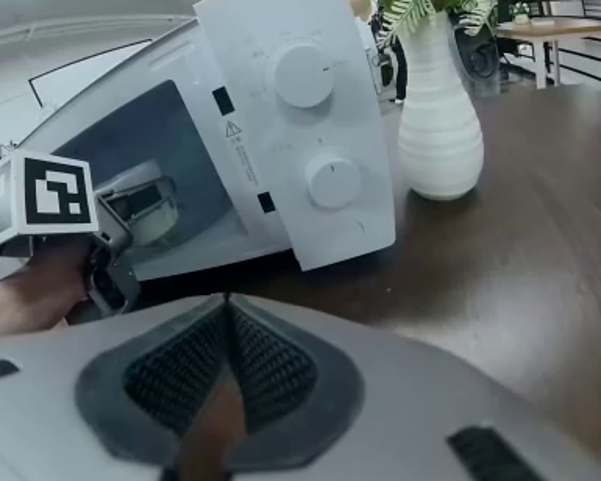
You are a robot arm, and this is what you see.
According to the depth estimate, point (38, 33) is 95.4 cm from the camera.
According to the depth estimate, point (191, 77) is 14.1 cm from the camera.
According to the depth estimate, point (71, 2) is 112.9 cm from the camera.
